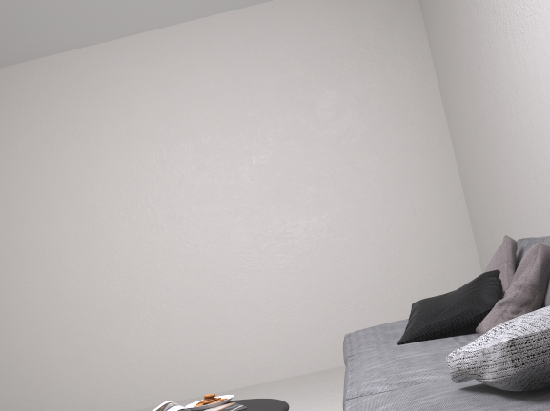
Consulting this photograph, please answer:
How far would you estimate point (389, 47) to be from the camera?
287 inches

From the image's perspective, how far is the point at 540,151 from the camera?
4236 mm

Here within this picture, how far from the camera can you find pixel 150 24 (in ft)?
24.0

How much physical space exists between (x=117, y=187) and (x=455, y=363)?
19.0 ft

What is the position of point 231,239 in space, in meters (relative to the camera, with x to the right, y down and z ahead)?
(-0.38, 0.29, 7.29)

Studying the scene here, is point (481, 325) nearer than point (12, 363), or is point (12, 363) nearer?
point (481, 325)

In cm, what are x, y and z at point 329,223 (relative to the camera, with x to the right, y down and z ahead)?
(47, 15, 723)

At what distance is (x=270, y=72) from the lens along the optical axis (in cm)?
737

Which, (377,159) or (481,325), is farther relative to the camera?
(377,159)

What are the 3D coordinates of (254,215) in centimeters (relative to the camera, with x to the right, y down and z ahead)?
(-17, 9, 729)

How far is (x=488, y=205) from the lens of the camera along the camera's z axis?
6.07m

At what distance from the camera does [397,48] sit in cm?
728

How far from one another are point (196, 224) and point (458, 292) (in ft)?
13.9

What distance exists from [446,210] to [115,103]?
3021 mm

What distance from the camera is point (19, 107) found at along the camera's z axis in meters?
7.55

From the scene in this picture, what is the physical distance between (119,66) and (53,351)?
2.57m

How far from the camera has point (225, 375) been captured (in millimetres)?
7216

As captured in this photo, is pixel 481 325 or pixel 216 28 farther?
pixel 216 28

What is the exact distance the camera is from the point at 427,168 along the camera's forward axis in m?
7.18

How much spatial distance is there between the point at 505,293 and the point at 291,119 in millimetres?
4481

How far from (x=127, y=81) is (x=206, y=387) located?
9.07ft
